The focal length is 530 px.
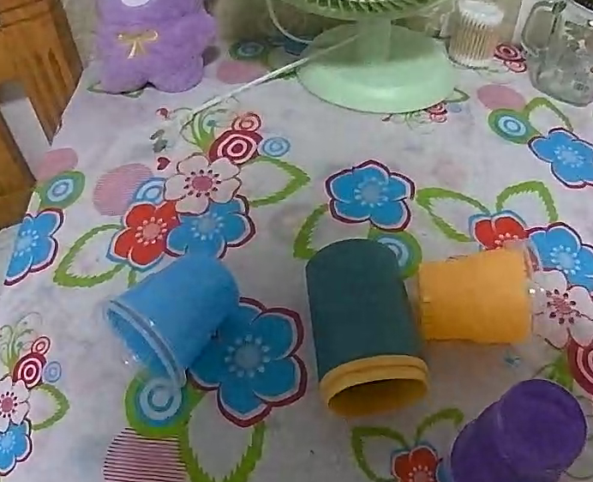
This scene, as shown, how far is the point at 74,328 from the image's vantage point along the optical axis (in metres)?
0.380

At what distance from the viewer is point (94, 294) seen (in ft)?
1.315

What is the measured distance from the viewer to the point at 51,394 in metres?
0.346

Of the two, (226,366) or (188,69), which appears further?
(188,69)

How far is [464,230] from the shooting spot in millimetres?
426

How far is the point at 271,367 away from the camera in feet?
1.160

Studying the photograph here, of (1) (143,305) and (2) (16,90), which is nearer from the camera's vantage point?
(1) (143,305)

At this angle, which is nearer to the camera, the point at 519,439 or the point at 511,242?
the point at 519,439

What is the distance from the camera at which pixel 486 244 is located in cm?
41.6

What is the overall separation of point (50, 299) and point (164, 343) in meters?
0.155

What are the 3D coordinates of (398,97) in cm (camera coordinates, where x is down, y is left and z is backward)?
(-15.2, -10.3, -52.8)

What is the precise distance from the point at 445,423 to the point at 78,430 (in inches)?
9.99

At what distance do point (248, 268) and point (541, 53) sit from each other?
16.59 inches

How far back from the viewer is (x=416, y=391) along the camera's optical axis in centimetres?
31.6

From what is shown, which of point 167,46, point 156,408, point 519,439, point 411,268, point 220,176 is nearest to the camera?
point 519,439

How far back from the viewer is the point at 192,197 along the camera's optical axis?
461 millimetres

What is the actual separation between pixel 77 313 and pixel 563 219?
42.3cm

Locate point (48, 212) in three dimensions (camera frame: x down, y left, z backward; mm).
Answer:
(-36, 235, -463)

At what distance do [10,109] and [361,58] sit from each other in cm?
49.0

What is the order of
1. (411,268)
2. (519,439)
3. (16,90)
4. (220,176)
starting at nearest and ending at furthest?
(519,439) → (411,268) → (220,176) → (16,90)

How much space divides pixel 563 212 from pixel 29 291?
1.558 ft

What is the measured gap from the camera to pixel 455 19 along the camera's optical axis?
566 mm

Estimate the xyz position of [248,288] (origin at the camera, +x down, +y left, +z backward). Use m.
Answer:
(0.036, 0.037, -0.397)
